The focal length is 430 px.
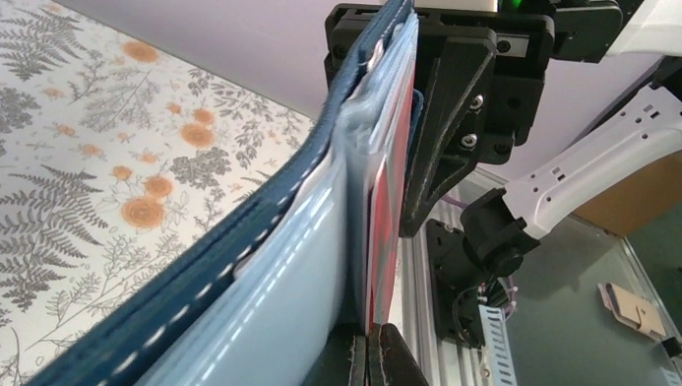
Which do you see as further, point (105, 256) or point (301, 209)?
point (105, 256)

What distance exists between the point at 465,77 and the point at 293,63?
1.997ft

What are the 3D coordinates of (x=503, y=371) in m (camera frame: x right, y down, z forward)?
(0.205, 0.225, 0.524)

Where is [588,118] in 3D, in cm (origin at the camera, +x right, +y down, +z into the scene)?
(45.5, -13.7, 76.0)

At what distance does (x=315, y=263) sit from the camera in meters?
0.08

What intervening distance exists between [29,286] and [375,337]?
15.15 inches

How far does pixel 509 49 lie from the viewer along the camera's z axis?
0.18m

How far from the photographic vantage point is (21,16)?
1.846 ft

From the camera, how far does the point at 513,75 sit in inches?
7.34

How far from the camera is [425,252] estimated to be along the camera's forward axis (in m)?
0.61

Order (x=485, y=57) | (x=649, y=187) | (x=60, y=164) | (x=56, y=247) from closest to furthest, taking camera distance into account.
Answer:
1. (x=485, y=57)
2. (x=56, y=247)
3. (x=60, y=164)
4. (x=649, y=187)

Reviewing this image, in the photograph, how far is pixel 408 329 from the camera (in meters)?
0.51

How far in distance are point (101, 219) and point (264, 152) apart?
23.0cm

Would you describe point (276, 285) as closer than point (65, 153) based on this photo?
Yes

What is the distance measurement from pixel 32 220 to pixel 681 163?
1029 mm

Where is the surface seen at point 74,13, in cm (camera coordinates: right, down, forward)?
(-37.5, -25.3, 61.2)

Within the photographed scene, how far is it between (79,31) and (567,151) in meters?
0.65

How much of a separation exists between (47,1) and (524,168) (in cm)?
84.2

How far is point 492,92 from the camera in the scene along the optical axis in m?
0.19

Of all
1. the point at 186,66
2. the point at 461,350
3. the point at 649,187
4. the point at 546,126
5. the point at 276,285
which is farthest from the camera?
the point at 649,187

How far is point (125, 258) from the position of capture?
41.2cm

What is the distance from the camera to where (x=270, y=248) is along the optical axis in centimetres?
6.6

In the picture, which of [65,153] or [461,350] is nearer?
[65,153]
